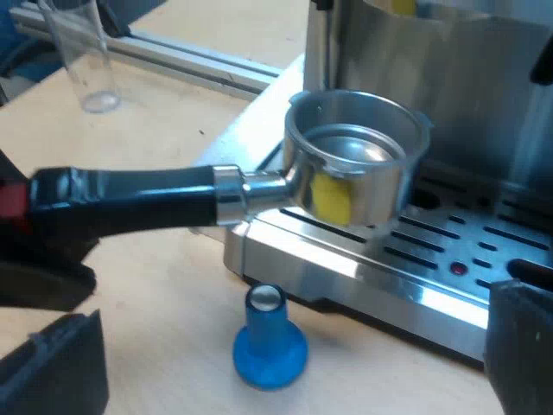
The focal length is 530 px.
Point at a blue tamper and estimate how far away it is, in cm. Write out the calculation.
Location: (270, 354)
Opposite edges: (236, 337), (304, 337)
Apparent size = 304 − 236 = 68 px
Real size ≈ 4.6 cm
Distance from the camera = focal length × real size ÷ apparent size = 530 × 4.6 ÷ 68 = 35.9 cm
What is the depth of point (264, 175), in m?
0.224
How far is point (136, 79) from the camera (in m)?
0.614
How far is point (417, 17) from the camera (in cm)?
24.8
